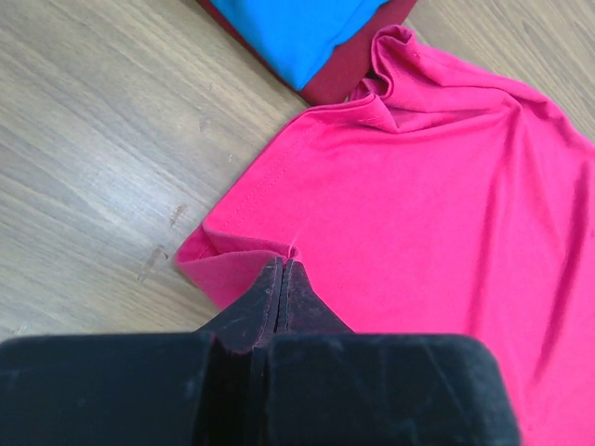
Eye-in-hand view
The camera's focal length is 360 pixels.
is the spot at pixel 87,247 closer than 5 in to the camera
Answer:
no
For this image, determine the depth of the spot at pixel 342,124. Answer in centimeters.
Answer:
26.1 cm
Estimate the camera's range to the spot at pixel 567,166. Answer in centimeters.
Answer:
37.5 cm
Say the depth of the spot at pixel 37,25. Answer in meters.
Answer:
0.196 m
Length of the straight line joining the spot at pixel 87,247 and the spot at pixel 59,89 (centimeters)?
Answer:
8.8 cm
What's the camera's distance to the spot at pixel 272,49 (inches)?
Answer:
8.9 in
